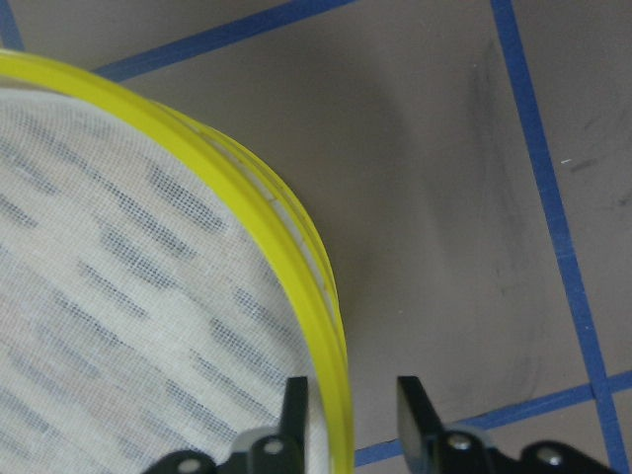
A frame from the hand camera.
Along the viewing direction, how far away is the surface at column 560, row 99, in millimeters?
230 mm or so.
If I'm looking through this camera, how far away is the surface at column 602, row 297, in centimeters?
24.1 cm or so.
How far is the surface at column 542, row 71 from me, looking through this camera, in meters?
Depth: 0.229 m.
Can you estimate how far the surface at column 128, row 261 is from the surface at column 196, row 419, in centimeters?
They're about 6.0 cm apart.
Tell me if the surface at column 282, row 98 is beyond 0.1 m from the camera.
Yes.
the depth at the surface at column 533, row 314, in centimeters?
Depth: 24.3 cm.
